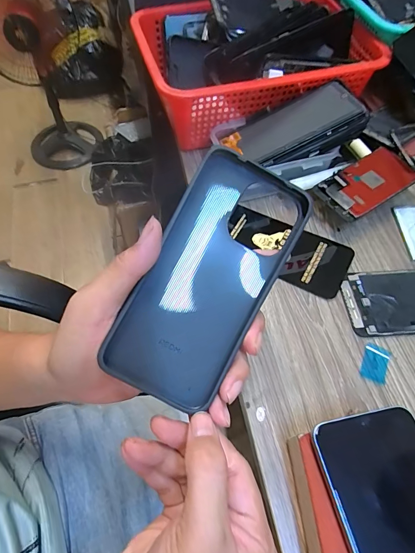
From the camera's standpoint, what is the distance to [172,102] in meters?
0.409

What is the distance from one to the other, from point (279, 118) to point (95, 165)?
2.687 ft

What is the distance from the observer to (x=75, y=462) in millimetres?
381

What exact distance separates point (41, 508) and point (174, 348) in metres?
0.247

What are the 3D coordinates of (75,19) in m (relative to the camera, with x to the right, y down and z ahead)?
(-0.611, -1.175, 1.651)

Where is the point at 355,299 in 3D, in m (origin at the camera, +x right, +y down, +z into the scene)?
(0.154, 0.025, 0.368)

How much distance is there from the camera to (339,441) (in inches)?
9.69

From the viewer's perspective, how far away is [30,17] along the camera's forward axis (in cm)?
113.6

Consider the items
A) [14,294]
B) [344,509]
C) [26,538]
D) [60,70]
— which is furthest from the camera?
[60,70]

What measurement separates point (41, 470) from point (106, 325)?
256mm

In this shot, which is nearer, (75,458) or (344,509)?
(344,509)

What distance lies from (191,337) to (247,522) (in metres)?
0.115

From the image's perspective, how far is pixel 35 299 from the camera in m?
0.433

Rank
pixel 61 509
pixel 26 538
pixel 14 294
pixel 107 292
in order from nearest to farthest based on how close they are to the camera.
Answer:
1. pixel 107 292
2. pixel 26 538
3. pixel 61 509
4. pixel 14 294

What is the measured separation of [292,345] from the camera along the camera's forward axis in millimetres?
340

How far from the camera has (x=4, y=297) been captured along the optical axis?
0.424 meters

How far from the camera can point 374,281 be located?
0.381 m

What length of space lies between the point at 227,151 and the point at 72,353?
163mm

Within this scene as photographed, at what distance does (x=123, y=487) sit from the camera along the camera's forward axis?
0.381 m

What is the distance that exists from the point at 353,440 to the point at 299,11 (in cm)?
48.3

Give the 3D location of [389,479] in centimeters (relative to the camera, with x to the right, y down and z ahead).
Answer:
(12.5, 14.0, 23.5)

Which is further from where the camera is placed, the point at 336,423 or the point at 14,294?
the point at 14,294

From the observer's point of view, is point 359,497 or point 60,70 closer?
point 359,497
